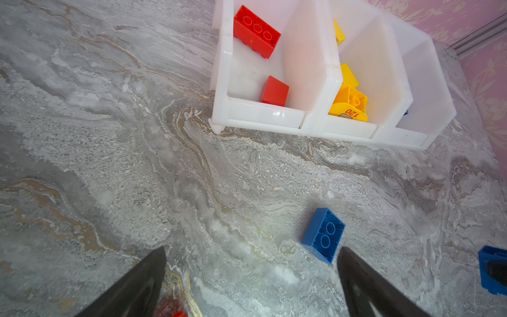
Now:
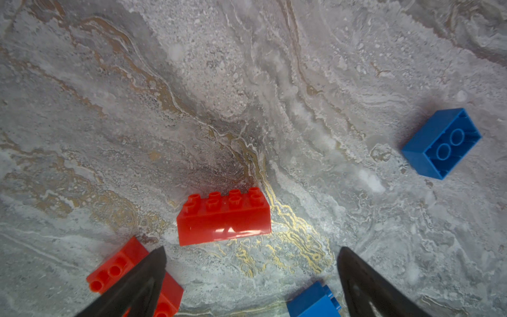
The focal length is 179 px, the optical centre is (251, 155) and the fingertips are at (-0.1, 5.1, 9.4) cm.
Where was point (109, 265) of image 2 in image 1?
out of view
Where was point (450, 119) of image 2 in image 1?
[322, 216]
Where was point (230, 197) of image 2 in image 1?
out of view
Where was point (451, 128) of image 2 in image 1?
[325, 223]
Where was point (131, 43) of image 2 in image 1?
[60, 196]
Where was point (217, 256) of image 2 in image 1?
out of view
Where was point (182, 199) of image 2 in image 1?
out of view
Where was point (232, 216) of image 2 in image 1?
out of view
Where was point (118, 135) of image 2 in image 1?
[25, 290]
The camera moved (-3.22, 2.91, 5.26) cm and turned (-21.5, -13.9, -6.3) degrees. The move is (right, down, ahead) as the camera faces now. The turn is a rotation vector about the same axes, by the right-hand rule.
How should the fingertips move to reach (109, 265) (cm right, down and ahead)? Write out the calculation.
Same point in image 1: out of view, so can't triangulate
Estimated depth: about 12.6 cm
Right of the camera: about -10.0 cm
Down from the camera: about 7.3 cm
From the fingertips = (right, down, depth) - fingertips = (-10.0, 7.3, 12.6) - (-0.1, 5.1, 9.4) = (-9.9, 2.2, 3.2) cm
Would closing now pinch that exact spot? no
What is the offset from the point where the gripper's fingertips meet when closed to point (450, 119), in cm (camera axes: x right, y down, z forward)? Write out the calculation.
Same point in image 1: (322, 216)
Lens distortion: small
With the camera's turn undone = (322, 216) rotated by (21.5, 13.9, 6.3) degrees = (368, 160)
Parallax in x = 368 - 450 = -82 px
Pixels from centre = 368 - 251 = 117 px
Depth = (focal length * move right - pixels from centre * move ahead) / parallax = (179 * (-3.22) - 117 * 5.26) / (-82) = (-576.38 - 615.42) / (-82) = -1191.8 / (-82) = 14.5 cm
Right of the camera: about 16.2 cm
Down from the camera: about -2.7 cm
From the fingertips = (right, down, depth) - fingertips = (16.2, -2.7, 14.5) - (-0.1, 5.1, 9.4) = (16.3, -7.8, 5.1) cm
Would closing now pinch that exact spot? no
